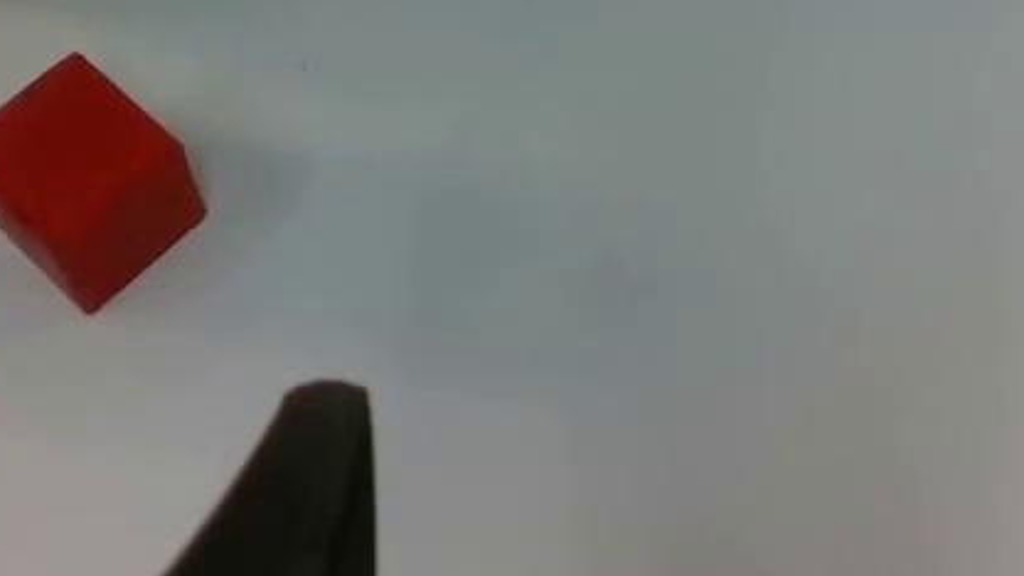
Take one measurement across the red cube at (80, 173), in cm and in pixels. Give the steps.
Real span ≈ 6.6 cm
Opposite edges: (15, 99), (157, 260)
Apparent span = √((157 − 15)² + (260 − 99)²) = 215 px
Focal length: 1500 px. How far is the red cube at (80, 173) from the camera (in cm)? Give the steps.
Distance from the camera = focal length × real span ÷ apparent span = 1500 × 6.6 ÷ 215 = 46.0 cm
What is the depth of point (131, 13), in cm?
52.1
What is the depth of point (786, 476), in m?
0.429
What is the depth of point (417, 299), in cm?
46.1
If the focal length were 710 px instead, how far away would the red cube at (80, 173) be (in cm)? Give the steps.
Distance from the camera = focal length × real span ÷ apparent span = 710 × 6.6 ÷ 215 = 21.8 cm
